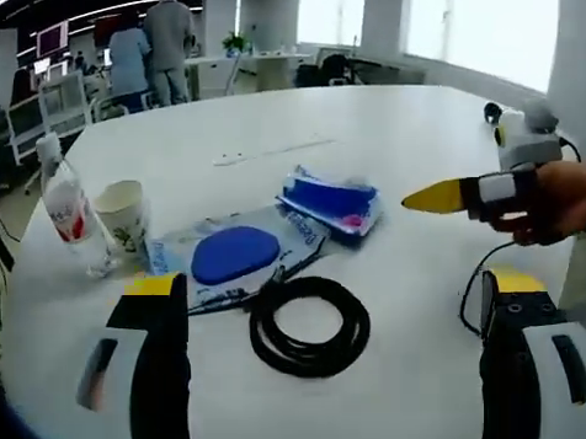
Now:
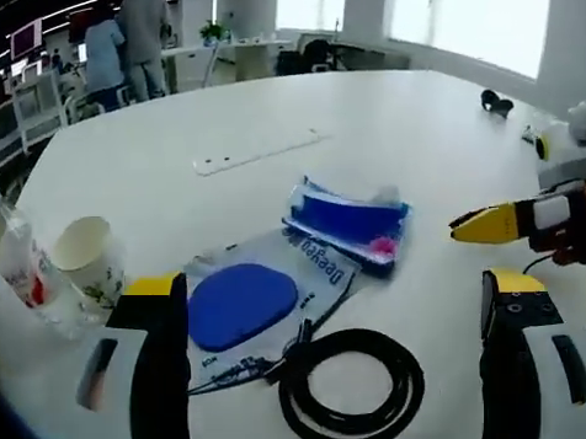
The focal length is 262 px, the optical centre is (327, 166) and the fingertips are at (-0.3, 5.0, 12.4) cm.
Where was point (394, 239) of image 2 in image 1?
[364, 216]
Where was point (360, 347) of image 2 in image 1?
[319, 293]
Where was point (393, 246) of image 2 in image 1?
[362, 221]
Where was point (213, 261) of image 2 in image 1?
[219, 223]
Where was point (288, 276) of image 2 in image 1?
[274, 236]
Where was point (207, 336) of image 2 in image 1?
[204, 272]
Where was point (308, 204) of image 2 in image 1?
[298, 186]
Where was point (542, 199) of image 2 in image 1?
[487, 176]
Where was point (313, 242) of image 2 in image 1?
[298, 214]
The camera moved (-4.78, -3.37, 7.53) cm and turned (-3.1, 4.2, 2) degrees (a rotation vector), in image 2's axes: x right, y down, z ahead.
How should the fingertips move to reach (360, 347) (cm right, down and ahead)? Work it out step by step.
Match in image 1: (319, 293)
Lens distortion: too large to triangulate
Depth by eye ≈ 17.9 cm
Right of the camera ≈ 2.7 cm
Down from the camera ≈ 15.2 cm
From the fingertips = (right, down, depth) - fingertips = (2.7, 15.2, 17.9) - (-0.3, 5.0, 12.4) = (3.0, 10.2, 5.5) cm
Would closing now pinch that exact spot? no
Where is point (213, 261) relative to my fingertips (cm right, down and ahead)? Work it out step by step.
Match in image 1: (219, 223)
Lens distortion: too large to triangulate
Depth by eye ≈ 23.8 cm
Right of the camera ≈ -11.7 cm
Down from the camera ≈ 9.8 cm
From the fingertips = (right, down, depth) - fingertips = (-11.7, 9.8, 23.8) - (-0.3, 5.0, 12.4) = (-11.4, 4.8, 11.4) cm
Would closing now pinch that exact spot? no
